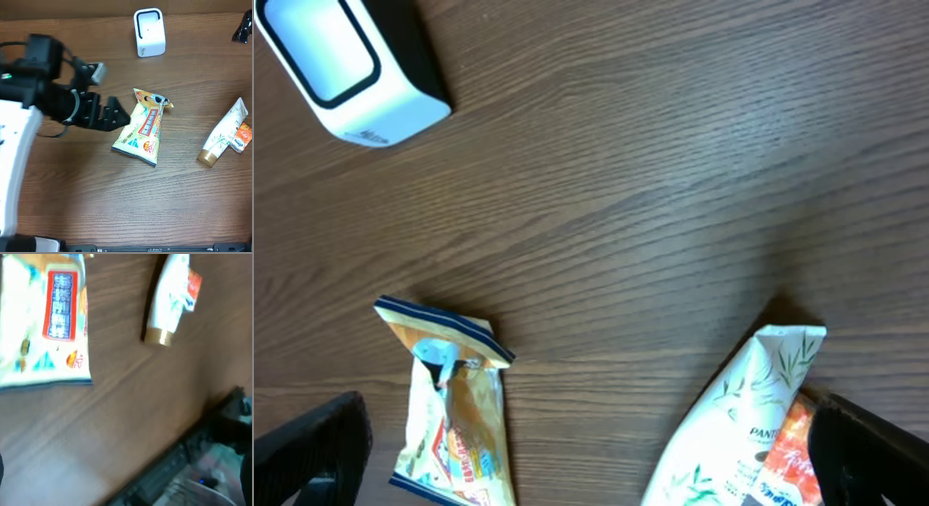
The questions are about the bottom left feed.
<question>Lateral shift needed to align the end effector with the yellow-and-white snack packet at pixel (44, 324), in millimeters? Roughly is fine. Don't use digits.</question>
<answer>Left ninety-four millimetres</answer>
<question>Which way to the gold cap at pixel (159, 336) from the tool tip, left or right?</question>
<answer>Right</answer>
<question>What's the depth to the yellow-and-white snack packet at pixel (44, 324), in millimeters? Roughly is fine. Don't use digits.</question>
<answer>Two hundred ninety-one millimetres</answer>
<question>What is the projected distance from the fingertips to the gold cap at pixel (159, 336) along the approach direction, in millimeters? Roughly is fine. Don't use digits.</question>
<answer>Three hundred fourteen millimetres</answer>
